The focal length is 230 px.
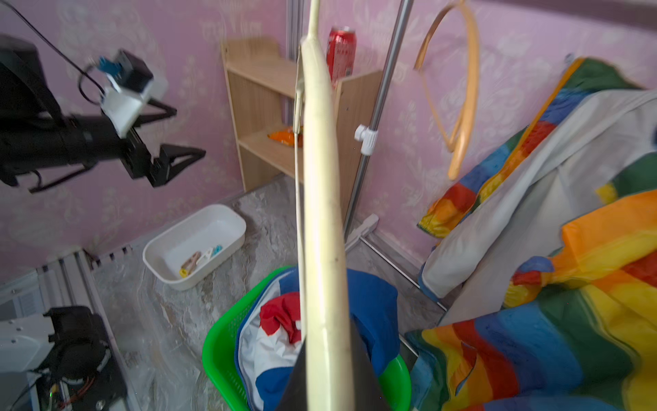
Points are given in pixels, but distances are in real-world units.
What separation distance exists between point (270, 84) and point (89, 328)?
59.1 centimetres

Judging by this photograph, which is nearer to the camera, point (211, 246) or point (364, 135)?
point (364, 135)

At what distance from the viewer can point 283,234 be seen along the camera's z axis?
30.63 inches

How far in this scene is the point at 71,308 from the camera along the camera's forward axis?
1.400 ft

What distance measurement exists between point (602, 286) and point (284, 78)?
25.97 inches

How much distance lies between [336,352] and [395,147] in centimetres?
68.1

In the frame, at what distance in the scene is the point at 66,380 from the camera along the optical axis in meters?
0.428

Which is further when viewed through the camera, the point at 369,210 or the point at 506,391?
the point at 369,210

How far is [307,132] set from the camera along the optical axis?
0.081 m

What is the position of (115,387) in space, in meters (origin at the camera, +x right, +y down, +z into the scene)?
(-0.421, 0.341, 0.453)

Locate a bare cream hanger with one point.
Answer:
(322, 213)

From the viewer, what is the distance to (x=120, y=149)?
31.1 cm

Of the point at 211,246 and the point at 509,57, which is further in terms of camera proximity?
the point at 211,246

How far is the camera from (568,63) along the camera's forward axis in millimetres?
394

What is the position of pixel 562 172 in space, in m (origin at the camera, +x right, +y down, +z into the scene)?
(0.349, -0.041, 0.343)

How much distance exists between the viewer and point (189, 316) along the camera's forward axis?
56.5cm

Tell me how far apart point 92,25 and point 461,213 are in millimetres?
874

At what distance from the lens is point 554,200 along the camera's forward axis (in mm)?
342
